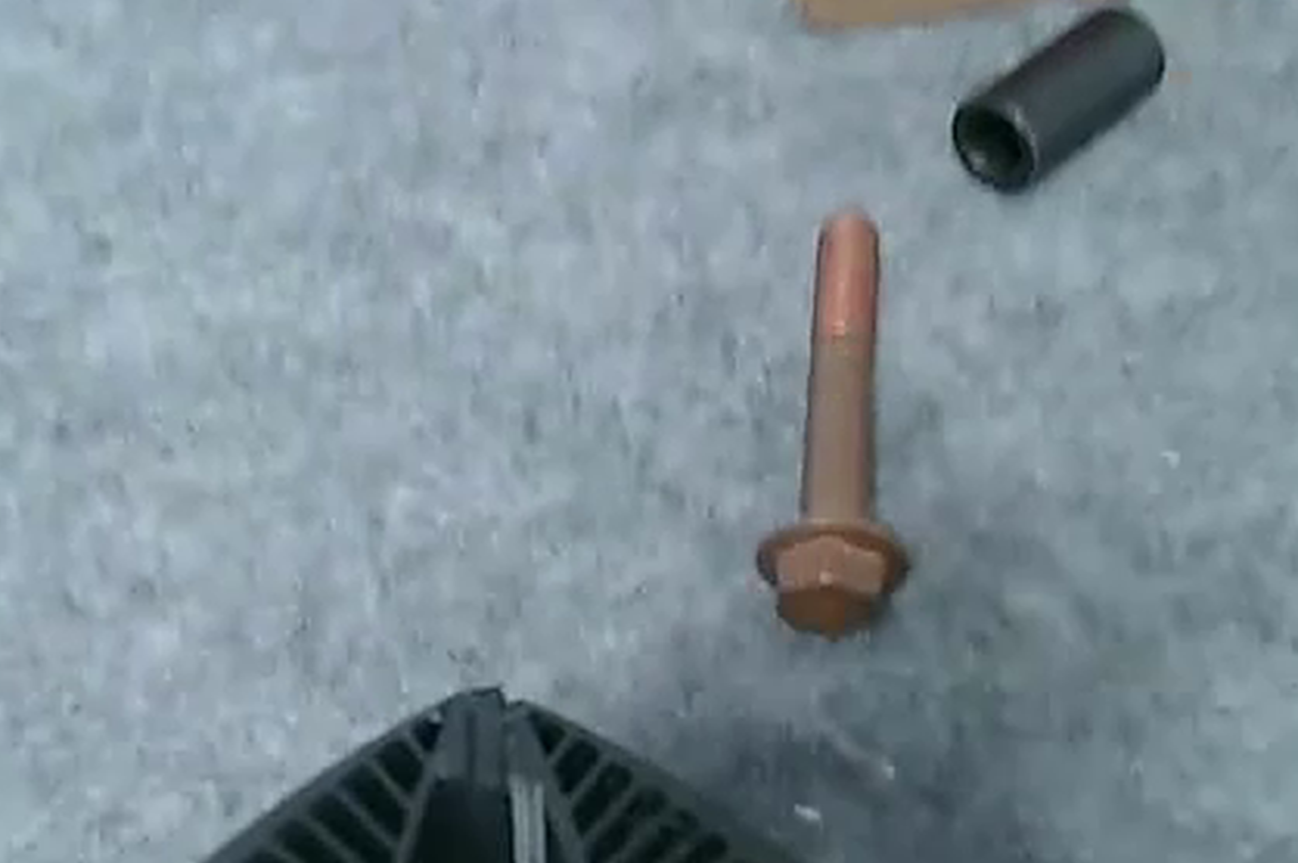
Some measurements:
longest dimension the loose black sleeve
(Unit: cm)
about 3.8 cm
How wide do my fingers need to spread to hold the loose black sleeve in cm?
about 1.7 cm
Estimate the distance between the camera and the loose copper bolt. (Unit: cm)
about 20.4 cm
